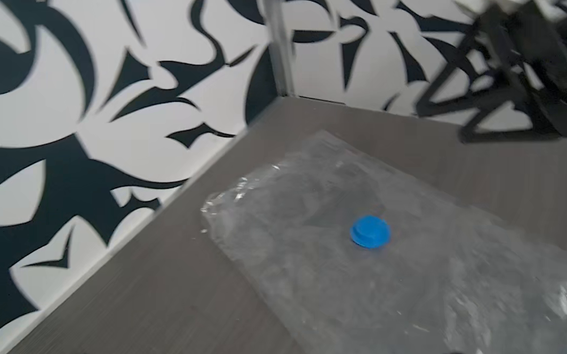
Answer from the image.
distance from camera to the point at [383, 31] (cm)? 70.0 cm
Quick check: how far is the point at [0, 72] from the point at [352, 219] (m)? 0.510 m
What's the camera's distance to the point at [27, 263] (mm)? 506 mm
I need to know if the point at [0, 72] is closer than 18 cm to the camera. no
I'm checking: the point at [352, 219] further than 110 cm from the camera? no
